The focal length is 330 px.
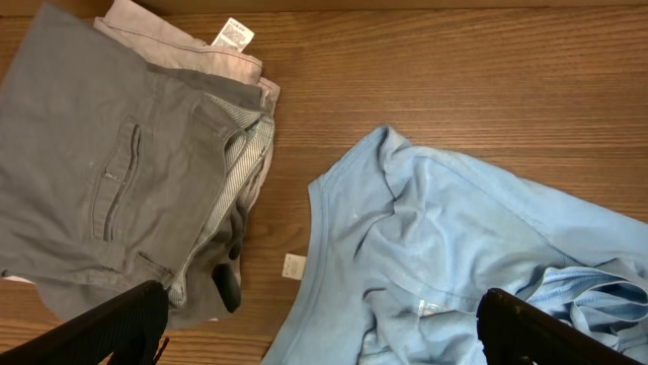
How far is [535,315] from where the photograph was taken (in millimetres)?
73

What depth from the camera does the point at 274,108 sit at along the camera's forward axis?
0.385 meters

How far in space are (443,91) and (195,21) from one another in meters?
0.309

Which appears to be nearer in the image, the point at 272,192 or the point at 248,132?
the point at 248,132

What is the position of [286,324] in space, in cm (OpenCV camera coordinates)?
(-4.3, 15.6, 36.1)

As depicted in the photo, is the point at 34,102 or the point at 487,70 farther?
the point at 487,70

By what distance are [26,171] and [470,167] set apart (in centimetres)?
44.6

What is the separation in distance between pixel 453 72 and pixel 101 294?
0.444 m

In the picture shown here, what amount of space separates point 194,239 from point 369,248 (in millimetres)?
176

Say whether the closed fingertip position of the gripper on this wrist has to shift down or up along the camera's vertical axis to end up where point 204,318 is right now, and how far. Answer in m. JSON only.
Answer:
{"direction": "down", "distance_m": 0.091}

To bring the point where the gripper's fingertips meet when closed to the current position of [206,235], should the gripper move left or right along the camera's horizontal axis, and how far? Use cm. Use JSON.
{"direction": "left", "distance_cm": 11.0}

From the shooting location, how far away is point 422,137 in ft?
1.210

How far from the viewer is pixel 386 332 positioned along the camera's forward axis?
1.125 feet

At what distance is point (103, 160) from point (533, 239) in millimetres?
447

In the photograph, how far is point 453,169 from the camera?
0.356 metres

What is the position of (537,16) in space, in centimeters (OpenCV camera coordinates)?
(24.1, -18.9, 37.0)

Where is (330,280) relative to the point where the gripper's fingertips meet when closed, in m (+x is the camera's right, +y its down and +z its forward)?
(0.007, 0.073, 0.267)

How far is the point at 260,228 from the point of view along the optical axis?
14.71 inches

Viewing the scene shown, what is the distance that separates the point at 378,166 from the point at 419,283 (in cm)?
13.3

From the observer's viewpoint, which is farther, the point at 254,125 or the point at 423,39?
the point at 423,39

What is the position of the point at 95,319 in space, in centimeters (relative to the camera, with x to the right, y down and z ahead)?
(-4.8, 2.9, 6.8)

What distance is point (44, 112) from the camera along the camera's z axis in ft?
1.014

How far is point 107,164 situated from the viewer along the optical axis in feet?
1.043

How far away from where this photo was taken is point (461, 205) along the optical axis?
35.7 cm

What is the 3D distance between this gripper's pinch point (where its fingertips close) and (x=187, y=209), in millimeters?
240
